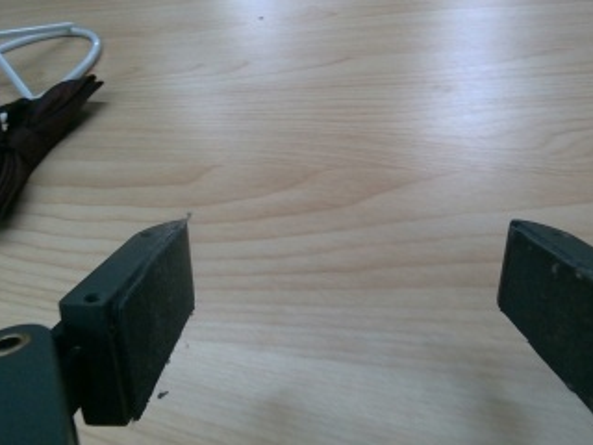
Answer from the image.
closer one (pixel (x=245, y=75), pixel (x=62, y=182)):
Pixel (x=62, y=182).
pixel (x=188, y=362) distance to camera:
0.133 m.
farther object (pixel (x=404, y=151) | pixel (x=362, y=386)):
Pixel (x=404, y=151).
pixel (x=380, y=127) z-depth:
0.191 m.
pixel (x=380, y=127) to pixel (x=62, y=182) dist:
0.165 m.
